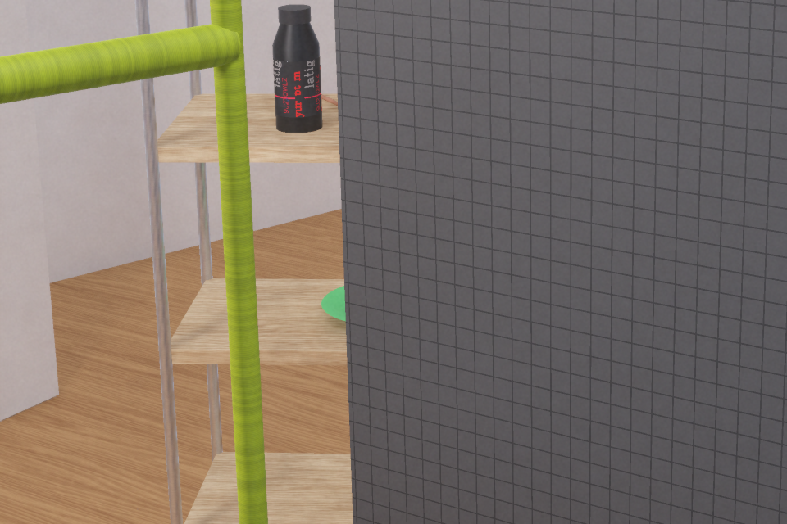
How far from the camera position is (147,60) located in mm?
588

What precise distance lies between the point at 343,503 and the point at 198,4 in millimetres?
2196

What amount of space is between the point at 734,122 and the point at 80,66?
13.08 inches

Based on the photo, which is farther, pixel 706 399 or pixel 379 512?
pixel 379 512

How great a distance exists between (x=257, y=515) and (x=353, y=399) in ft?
1.05

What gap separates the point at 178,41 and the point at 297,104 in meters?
1.23

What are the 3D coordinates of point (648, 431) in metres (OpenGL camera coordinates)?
(0.113, -0.076, -0.879)

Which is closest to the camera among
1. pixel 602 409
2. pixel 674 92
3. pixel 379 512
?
pixel 674 92

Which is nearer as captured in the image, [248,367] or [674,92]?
[248,367]

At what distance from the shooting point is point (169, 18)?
3981 millimetres

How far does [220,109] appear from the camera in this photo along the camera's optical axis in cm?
61.7

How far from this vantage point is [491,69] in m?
0.88

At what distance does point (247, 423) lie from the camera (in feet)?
2.13

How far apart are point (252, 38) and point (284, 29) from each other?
7.646 feet

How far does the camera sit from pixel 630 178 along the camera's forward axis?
2.784 feet

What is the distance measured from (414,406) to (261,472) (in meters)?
0.30

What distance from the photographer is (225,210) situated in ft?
2.06

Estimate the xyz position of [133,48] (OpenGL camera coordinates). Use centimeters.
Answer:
(-7.7, 6.3, -58.5)

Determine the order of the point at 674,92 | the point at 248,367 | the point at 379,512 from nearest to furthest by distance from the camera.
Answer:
the point at 248,367 < the point at 674,92 < the point at 379,512

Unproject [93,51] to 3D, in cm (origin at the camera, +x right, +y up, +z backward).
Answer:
(-8.8, 6.2, -57.7)

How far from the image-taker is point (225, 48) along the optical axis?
0.61 metres

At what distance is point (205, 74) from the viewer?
4068 mm

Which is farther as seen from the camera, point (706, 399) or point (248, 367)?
point (706, 399)
